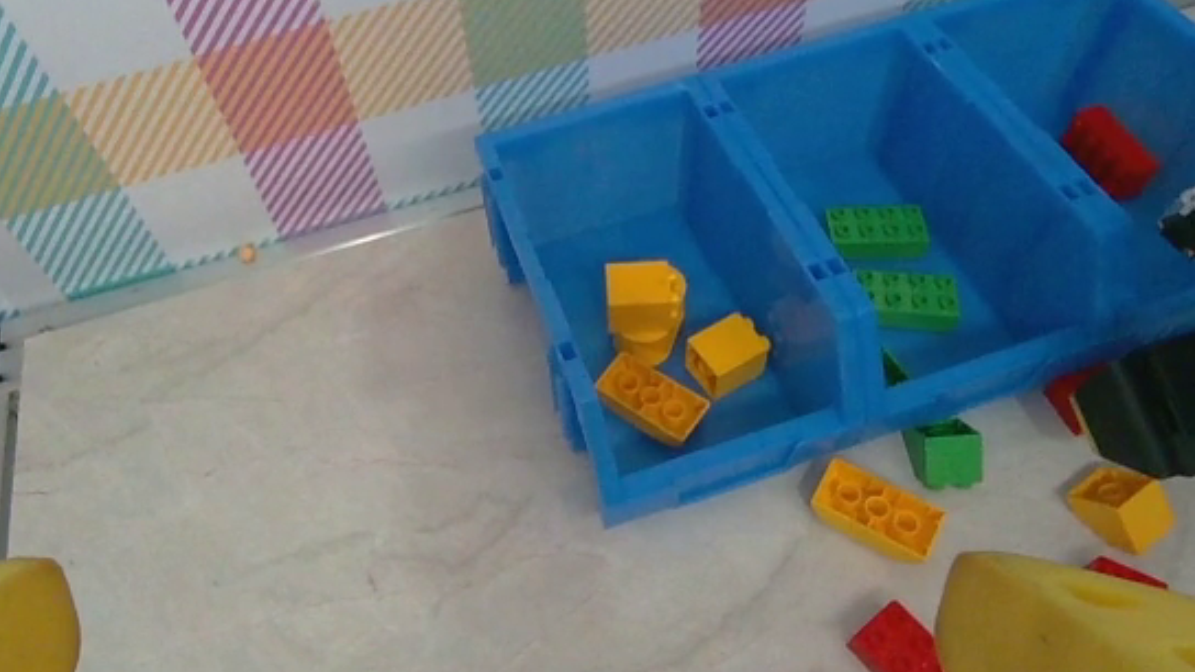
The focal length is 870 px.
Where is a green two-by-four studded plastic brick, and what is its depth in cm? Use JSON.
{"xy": [912, 301], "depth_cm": 54.6}
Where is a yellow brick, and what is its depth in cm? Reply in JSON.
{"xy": [726, 356], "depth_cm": 52.4}
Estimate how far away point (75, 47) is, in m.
0.524
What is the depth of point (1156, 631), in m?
0.071
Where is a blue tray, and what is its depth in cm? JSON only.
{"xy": [941, 108], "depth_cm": 54.8}
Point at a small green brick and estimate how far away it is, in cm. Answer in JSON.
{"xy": [945, 451], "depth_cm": 48.3}
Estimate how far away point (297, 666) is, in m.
0.479
